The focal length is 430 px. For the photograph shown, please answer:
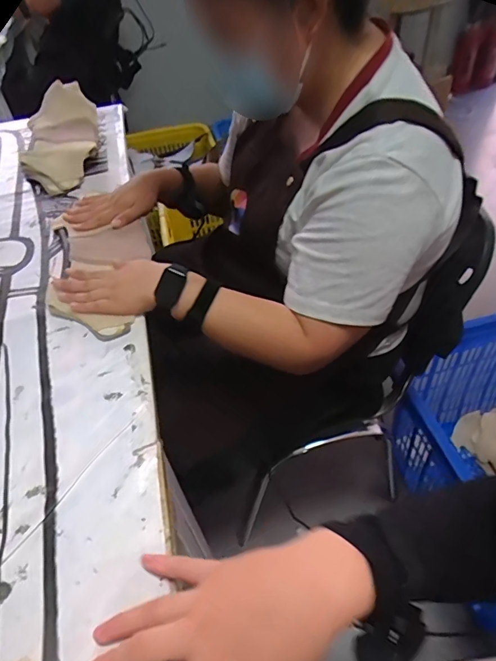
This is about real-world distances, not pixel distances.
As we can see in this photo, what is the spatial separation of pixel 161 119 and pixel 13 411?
166.6 cm

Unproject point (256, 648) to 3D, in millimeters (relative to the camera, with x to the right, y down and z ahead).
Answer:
(5, 200, 273)

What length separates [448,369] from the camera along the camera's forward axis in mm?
1027

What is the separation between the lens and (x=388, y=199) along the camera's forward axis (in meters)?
0.478

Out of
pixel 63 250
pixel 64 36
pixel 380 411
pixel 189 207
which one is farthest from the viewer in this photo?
pixel 64 36

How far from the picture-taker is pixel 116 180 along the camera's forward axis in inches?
32.43

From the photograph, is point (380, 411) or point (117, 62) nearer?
point (380, 411)

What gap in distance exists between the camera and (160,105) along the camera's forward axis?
1.760 m

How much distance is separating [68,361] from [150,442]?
0.532 feet

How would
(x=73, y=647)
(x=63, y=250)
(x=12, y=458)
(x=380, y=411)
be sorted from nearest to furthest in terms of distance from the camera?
(x=73, y=647) → (x=12, y=458) → (x=63, y=250) → (x=380, y=411)

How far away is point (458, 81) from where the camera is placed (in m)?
1.161

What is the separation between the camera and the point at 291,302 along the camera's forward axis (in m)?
0.565

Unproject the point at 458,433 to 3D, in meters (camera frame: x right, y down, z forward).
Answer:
(0.559, 0.274, 1.157)

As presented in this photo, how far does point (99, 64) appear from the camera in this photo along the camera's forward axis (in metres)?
1.567

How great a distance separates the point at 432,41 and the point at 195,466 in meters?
1.297

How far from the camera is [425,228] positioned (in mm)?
501

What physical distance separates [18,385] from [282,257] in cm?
37.3

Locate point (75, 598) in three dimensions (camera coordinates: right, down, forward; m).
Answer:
(-0.143, 0.221, 0.358)

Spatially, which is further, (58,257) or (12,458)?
(58,257)

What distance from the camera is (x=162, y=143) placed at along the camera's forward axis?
147.3cm

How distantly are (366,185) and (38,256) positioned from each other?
49.4 cm

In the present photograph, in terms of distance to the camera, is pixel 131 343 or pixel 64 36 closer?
pixel 131 343

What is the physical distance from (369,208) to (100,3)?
1.418 meters
